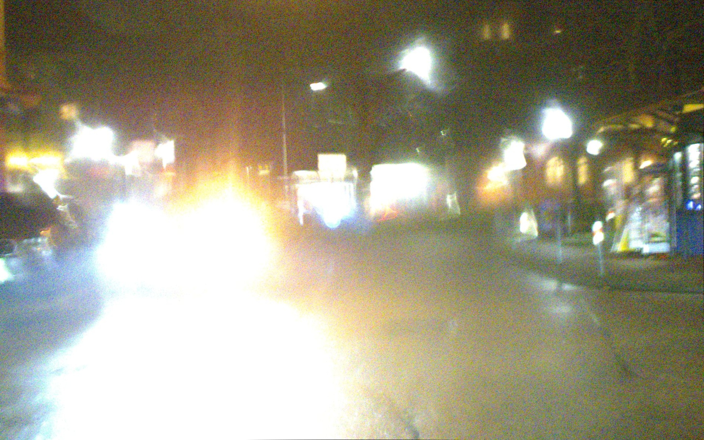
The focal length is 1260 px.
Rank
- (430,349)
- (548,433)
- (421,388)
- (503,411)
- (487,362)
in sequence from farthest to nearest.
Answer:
1. (430,349)
2. (487,362)
3. (421,388)
4. (503,411)
5. (548,433)

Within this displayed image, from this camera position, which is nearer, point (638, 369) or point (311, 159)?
point (638, 369)

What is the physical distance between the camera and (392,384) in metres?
9.60

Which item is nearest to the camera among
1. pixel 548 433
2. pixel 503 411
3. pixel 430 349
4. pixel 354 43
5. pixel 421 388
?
pixel 548 433

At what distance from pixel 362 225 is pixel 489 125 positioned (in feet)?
33.9

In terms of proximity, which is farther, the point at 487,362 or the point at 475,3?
the point at 475,3

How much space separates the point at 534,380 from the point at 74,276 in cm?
1179

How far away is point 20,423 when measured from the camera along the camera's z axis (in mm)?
8413

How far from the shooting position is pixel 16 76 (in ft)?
113

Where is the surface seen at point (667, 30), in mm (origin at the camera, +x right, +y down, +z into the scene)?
(7523, -4351, 29788)

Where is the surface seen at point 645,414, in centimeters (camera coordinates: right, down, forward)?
(202, 135, 858)

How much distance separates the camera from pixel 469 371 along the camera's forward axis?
10.3m

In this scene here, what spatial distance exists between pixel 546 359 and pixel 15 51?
26.0 m

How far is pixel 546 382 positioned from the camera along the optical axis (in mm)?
9765

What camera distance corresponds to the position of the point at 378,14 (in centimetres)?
4546

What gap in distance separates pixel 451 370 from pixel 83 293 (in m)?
11.4

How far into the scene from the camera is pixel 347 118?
46.7 m

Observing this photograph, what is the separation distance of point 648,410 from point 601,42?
25377mm

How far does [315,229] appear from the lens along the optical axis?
46796 mm

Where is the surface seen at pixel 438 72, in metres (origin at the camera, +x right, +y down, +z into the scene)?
(3.24, -5.19, 45.71)

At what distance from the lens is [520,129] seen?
37.6 m

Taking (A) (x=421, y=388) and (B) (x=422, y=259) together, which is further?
(B) (x=422, y=259)

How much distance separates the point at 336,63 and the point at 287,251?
7112 mm
